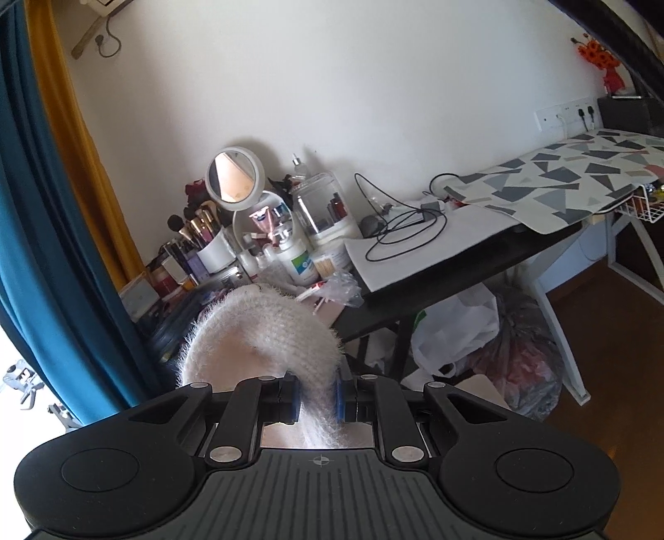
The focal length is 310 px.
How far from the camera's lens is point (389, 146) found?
0.975 metres

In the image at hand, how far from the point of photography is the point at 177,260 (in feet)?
3.115

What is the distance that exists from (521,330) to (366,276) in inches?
26.41

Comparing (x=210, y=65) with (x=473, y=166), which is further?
(x=473, y=166)

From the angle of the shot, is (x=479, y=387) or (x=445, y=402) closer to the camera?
(x=445, y=402)

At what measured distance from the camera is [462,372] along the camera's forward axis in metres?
0.905

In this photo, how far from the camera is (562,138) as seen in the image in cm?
89.5

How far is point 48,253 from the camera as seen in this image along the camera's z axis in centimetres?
49.9

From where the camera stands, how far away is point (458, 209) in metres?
0.747

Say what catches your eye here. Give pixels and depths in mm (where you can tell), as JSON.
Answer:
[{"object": "cluttered desk", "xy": [436, 266], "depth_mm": 597}, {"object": "sweater", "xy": [266, 332]}]

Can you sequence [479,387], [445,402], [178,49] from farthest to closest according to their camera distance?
[178,49] → [479,387] → [445,402]

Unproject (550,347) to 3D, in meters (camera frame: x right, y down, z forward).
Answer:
(0.813, 0.197, 0.842)

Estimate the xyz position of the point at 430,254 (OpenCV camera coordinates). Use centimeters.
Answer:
(23.3, -7.3, 60.3)

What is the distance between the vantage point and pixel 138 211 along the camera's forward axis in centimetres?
105.7

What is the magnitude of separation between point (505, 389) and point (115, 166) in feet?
5.279

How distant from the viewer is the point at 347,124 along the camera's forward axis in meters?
0.949

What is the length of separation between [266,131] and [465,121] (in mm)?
717

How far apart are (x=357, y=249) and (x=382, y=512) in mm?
807
